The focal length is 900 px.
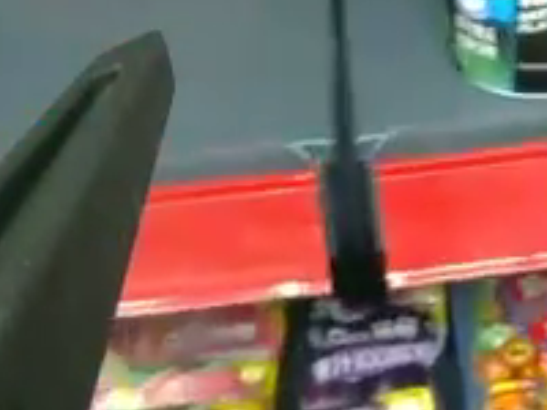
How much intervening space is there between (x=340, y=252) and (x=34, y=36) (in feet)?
0.484

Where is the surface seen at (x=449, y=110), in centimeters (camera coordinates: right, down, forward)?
(5.5, -2.9, 27.6)

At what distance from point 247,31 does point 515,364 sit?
39.2 cm

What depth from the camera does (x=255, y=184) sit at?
0.273 meters

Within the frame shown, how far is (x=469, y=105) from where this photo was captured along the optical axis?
0.276 metres

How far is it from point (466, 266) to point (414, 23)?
3.67 inches

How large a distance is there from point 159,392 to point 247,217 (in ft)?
1.412

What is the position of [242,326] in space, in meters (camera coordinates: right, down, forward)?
(-0.020, 0.091, 0.714)

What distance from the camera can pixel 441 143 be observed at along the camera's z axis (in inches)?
10.55

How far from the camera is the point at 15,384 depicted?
8.8 cm

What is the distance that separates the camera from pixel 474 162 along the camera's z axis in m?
0.264

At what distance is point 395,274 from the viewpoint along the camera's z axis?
0.909ft

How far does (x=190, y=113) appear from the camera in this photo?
11.79 inches

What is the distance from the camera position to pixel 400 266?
0.276 metres

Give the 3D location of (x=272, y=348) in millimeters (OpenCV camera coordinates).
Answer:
(2, 107, 701)

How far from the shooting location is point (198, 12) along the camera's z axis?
34.4cm

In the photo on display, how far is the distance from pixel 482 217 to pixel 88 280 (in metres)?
0.184

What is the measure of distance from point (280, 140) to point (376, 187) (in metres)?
0.034
